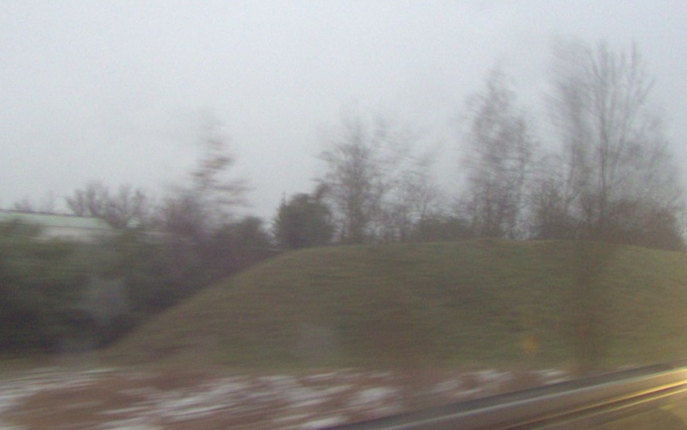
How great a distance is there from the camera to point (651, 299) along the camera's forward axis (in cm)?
2590

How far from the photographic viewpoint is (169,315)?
23010 millimetres

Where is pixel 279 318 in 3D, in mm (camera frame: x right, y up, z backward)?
(-2090, -3223, -22466)

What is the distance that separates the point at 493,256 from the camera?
1034 inches

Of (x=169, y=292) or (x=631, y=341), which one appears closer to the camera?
(x=631, y=341)

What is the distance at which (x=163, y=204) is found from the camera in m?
31.1

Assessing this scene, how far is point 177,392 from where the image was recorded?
13.9 m

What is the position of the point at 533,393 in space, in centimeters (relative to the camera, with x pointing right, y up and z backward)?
(351, -323, -1359)

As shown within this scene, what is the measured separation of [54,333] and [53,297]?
1.20 m

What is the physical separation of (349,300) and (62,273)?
1000 cm

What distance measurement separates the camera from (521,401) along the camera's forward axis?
12.8 m

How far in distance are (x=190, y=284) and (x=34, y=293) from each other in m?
6.59

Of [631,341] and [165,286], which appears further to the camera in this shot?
[165,286]

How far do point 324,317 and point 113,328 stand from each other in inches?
302

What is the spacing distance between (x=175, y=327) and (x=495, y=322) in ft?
33.7

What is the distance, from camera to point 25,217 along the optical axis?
90.2 ft

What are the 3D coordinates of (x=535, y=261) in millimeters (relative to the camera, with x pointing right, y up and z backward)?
(7043, -1751, -27620)

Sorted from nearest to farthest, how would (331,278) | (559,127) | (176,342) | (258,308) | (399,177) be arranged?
(559,127)
(176,342)
(258,308)
(331,278)
(399,177)

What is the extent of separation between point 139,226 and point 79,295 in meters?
5.81

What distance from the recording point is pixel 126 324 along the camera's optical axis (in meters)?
23.8

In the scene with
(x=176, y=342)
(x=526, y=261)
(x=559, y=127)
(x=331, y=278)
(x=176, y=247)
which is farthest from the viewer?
(x=176, y=247)

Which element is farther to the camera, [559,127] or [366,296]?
[366,296]

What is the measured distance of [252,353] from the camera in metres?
20.5
